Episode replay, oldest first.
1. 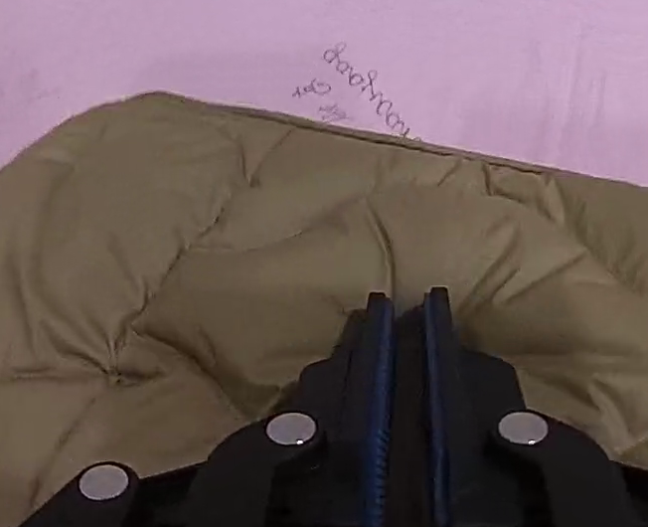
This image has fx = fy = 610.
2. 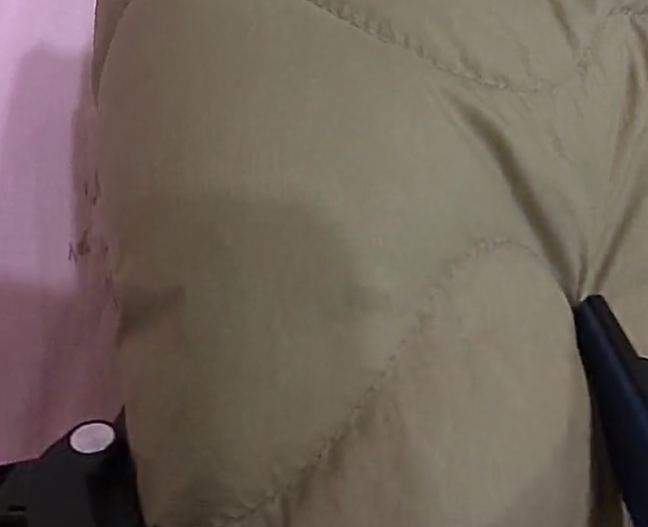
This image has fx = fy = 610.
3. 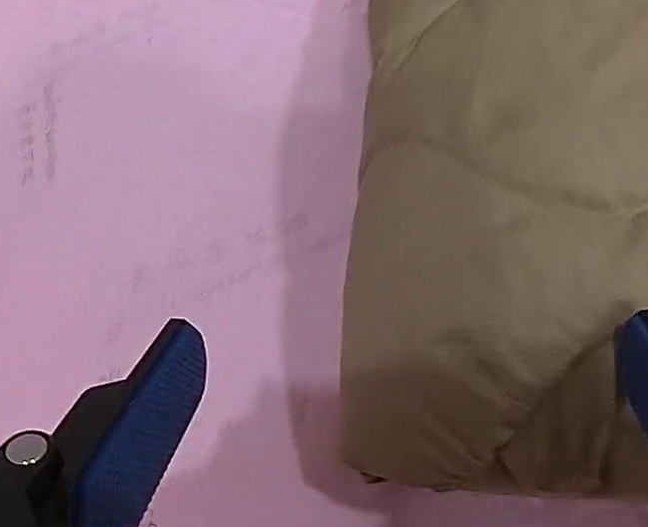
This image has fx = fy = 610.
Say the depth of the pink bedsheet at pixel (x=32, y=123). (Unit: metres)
Around 0.323 meters.
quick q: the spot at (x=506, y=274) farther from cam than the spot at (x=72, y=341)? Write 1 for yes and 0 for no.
0
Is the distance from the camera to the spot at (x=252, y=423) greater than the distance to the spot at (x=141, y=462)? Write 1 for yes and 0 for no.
1
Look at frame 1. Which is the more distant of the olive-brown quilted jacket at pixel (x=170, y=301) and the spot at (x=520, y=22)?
The spot at (x=520, y=22).
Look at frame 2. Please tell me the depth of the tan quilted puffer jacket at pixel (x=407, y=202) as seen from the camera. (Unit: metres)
Around 0.093 meters.
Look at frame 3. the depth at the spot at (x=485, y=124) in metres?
Around 0.151 meters.
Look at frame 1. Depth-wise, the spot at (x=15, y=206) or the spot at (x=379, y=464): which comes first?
The spot at (x=379, y=464).
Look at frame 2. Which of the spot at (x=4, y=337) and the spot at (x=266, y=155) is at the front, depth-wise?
The spot at (x=266, y=155).
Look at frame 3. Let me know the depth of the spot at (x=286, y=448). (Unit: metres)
Around 0.202 meters.
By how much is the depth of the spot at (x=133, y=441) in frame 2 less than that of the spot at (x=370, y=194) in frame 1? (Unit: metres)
0.059 meters.
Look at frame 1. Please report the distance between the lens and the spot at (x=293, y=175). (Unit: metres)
Around 0.151 meters.
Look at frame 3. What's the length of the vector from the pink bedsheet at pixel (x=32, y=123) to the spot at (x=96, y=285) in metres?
Around 0.133 meters.
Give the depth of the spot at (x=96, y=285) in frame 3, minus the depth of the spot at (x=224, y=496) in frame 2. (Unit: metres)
0.177 meters.
